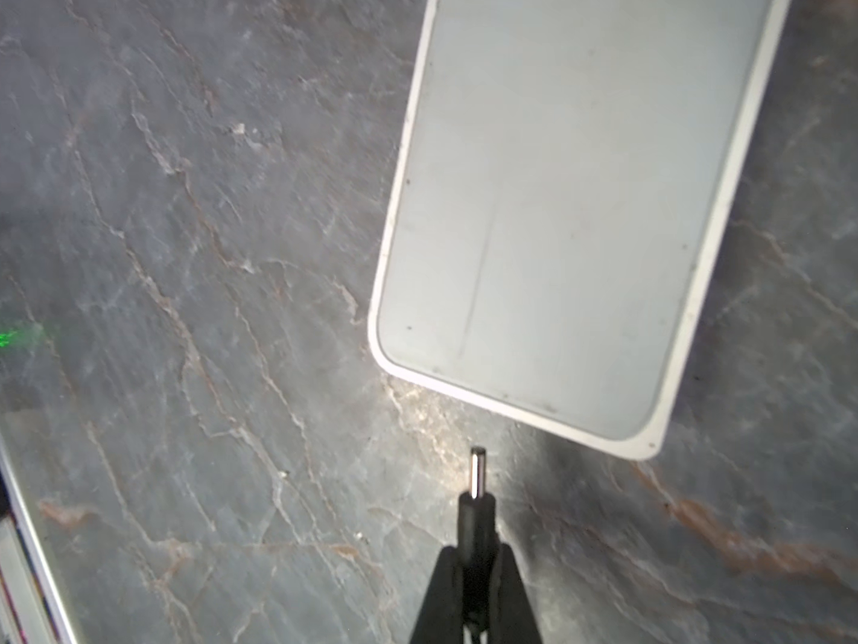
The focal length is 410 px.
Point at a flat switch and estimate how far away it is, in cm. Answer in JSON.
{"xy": [563, 207], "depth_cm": 8.5}
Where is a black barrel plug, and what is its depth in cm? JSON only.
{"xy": [477, 484], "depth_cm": 9.2}
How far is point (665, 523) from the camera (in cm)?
9.9
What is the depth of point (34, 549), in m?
0.198
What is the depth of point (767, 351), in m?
0.091
